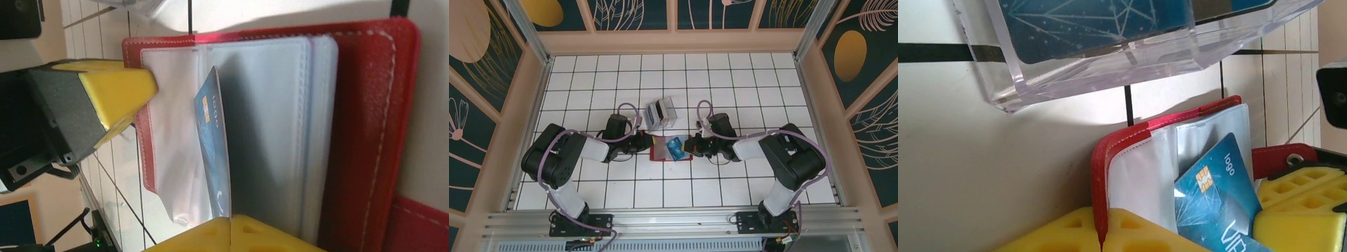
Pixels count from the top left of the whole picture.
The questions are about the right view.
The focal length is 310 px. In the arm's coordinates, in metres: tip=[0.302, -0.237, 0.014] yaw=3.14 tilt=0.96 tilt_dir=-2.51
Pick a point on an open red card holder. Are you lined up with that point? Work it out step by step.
Open red card holder: pixel (1097, 173)
Going straight down, the gripper lands at: (1082, 219)
Gap right in the image ≈ -0.005 m, ignoring height (the point only appears right of the landing spot because of the viewpoint)
Gap up in the image ≈ 0.017 m
Image right, in the arm's axes = (cos(yaw), sin(yaw)) = (cos(3.14), sin(3.14)) = (-1.000, 0.002)
Image up, in the arm's axes = (-sin(yaw), cos(yaw)) = (-0.002, -1.000)
Move = gap right * image right + gap up * image up = -0.005 * (-1.000, 0.002) + 0.017 * (-0.002, -1.000) = (0.005, -0.017) m
Goal = tip + move = (0.302, -0.237) + (0.005, -0.017) = (0.307, -0.254) m
Distance to move = sqrt(0.005^2 + (-0.017)^2) = 0.018 m
Lined up (within 0.02 m)? 0.018 < 0.02, so yes
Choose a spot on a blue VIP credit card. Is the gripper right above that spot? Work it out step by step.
Blue VIP credit card: pixel (1227, 222)
Going straight down, the gripper lands at: (1082, 219)
Gap right in the image ≈ 0.086 m
Gap up in the image ≈ -0.018 m
Image right, in the arm's axes = (cos(yaw), sin(yaw)) = (cos(3.14), sin(3.14)) = (-1.000, 0.002)
Image up, in the arm's axes = (-sin(yaw), cos(yaw)) = (-0.002, -1.000)
Move = gap right * image right + gap up * image up = 0.086 * (-1.000, 0.002) + (-0.018) * (-0.002, -1.000) = (-0.086, 0.018) m
Goal = tip + move = (0.302, -0.237) + (-0.086, 0.018) = (0.216, -0.219) m
Distance to move = sqrt((-0.086)^2 + 0.018^2) = 0.088 m
Lined up (within 0.02 m)? 0.088 >= 0.02, so no
